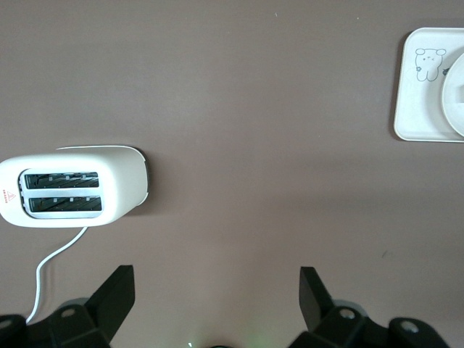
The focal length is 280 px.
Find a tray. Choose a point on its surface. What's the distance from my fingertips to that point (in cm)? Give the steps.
Where the fingertips would meet: pixel (216, 283), depth: about 16.4 cm
Tray: pixel (432, 48), depth: about 55.9 cm
Forward = object depth - fingertip depth = 55.9 - 16.4 = 39.5 cm
Right of the fingertips: about 40.8 cm
Down from the fingertips: about -32.0 cm
Straight-line distance = sqrt(forward^2 + right^2 + down^2) = sqrt(39.5^2 + 40.8^2 + (-32.0)^2) = 65.2 cm
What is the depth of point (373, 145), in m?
0.601
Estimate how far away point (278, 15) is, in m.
0.562
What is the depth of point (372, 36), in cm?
56.3
